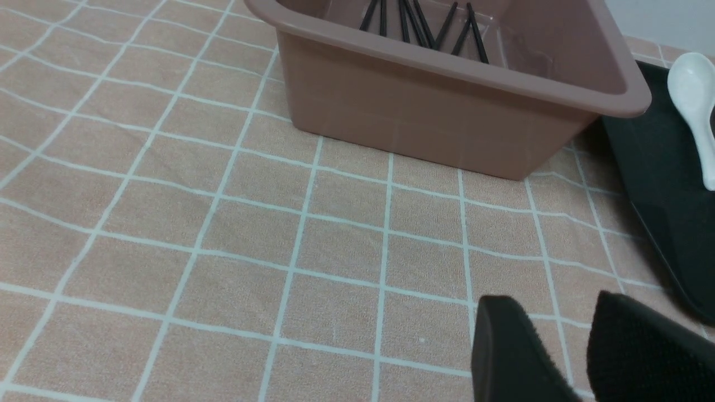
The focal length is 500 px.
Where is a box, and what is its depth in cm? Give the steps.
Pixel: (447, 111)
Endpoints: (287, 90), (648, 90)
Size in the image = 648 - 287 = 361 px
Real size ≈ 22.7 cm
Distance from the camera = focal length · real size / size in the image = 500 · 22.7 / 361 = 31.4 cm
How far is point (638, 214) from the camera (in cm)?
37.5
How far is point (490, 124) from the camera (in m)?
0.332
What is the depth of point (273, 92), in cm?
40.8
